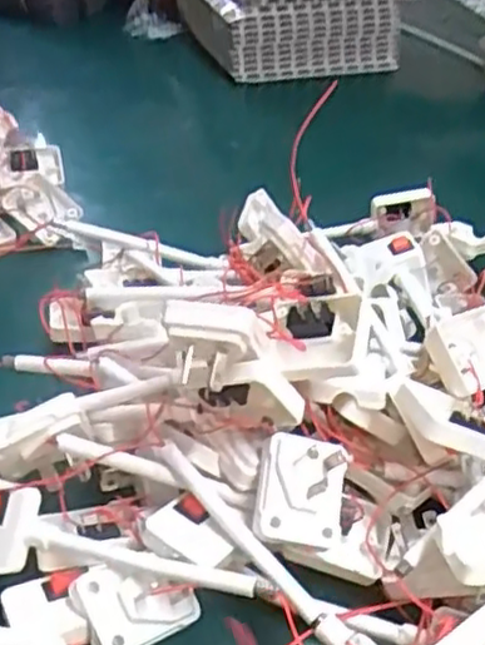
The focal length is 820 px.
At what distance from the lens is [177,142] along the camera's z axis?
121.2cm

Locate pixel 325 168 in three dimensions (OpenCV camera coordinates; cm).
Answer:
(12.2, -22.4, 121.3)

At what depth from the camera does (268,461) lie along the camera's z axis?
35.6 centimetres

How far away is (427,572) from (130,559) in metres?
0.130

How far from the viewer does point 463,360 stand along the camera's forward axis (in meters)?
0.394

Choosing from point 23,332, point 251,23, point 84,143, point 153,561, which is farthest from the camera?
point 84,143

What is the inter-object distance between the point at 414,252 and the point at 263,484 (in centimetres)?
24.2

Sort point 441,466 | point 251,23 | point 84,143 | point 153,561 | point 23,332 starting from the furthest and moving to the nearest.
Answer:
point 84,143 > point 251,23 > point 23,332 > point 441,466 > point 153,561

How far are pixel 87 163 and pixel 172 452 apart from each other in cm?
95.9

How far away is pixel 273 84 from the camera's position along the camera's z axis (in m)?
0.962

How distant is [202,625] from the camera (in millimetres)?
351

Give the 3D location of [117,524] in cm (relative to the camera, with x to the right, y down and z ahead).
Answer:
(-5.9, 9.5, 37.9)

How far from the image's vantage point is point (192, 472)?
370 millimetres

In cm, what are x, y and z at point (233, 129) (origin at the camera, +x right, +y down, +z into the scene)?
(-1.0, -23.7, 103.6)

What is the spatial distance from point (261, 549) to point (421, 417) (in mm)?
91

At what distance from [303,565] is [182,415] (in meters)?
0.088

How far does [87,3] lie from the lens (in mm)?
1182

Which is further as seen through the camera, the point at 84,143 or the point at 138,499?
the point at 84,143

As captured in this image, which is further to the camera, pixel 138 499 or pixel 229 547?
pixel 138 499

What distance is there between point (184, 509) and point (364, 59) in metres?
0.767

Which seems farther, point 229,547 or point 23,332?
point 23,332

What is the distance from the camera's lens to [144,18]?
1141 millimetres

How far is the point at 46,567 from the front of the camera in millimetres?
359
